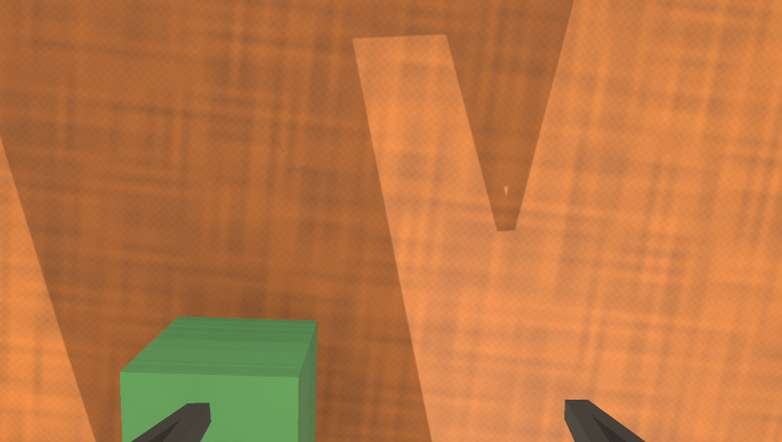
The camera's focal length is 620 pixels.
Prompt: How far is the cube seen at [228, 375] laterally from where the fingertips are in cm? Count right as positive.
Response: -3.4

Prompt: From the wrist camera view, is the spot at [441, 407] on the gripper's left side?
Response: No.

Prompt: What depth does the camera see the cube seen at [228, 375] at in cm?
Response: 13.2

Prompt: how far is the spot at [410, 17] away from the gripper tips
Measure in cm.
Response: 9.5

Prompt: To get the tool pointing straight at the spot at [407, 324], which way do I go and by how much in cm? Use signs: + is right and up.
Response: +0.4, +0.1

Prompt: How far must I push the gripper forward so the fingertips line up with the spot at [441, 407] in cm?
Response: 4.6

